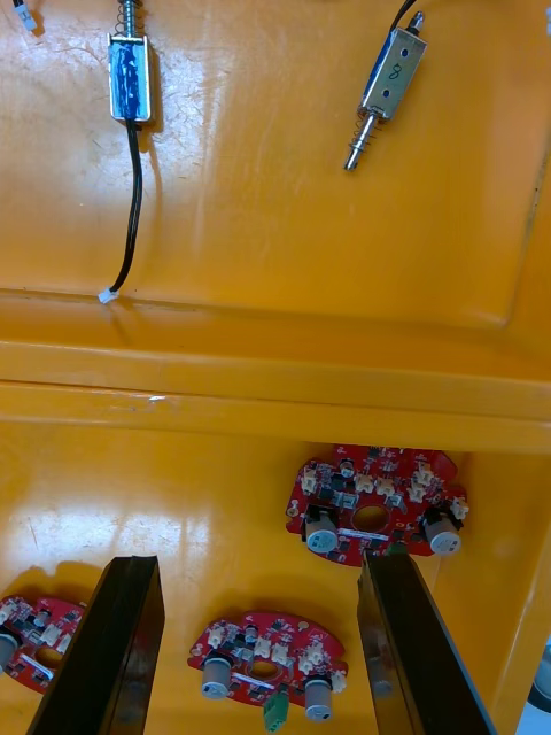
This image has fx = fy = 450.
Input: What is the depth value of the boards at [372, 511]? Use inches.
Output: About 9.6 in
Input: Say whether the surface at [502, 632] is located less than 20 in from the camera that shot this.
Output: Yes
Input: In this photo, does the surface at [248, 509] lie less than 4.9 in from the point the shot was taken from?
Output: No
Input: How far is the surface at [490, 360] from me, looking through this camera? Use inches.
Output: About 7.1 in
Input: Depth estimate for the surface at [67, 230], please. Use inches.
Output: About 8.0 in
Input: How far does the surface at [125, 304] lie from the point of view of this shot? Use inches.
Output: About 8.2 in
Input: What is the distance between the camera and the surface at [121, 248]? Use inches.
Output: About 8.2 in
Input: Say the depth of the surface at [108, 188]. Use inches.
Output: About 7.9 in
